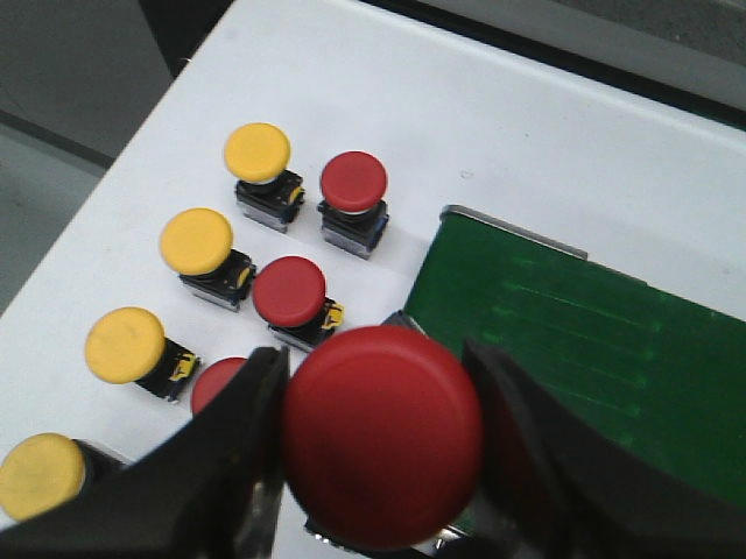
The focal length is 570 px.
Suppose the yellow button seen at [258, 150] moved straight down the image without any sideways drift. Would it end up in the right half of the frame?
A) no
B) yes
Answer: A)
If the photo were flipped horizontally, which side would the yellow button seen at [258, 150] be on, right or left?
A) right
B) left
Answer: A)
